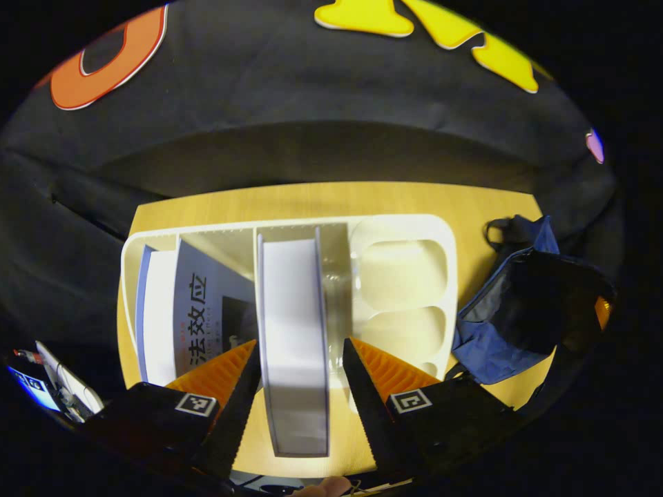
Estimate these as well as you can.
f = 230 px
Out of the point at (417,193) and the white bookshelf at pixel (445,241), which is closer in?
The white bookshelf at pixel (445,241)
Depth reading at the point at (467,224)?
Approx. 404 millimetres
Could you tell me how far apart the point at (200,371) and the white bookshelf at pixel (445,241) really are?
Approx. 215 millimetres
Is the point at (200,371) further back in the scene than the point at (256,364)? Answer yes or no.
No
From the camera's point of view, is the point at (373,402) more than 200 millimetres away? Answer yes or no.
No
